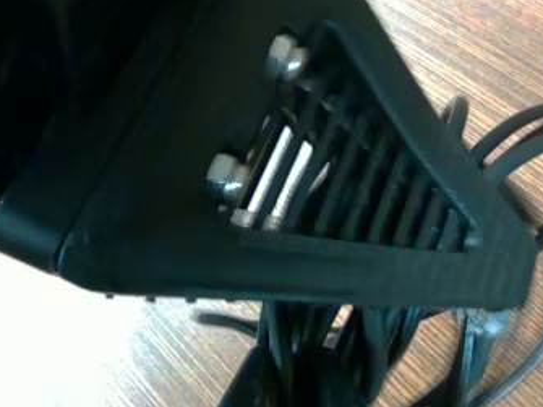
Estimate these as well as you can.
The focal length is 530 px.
Prompt: depth from camera for pixel <73, 151>
Response: 66 mm

Prompt: depth from camera for pixel <488, 25>
Response: 288 mm

Prompt: depth from camera for pixel <250, 239>
Response: 75 mm

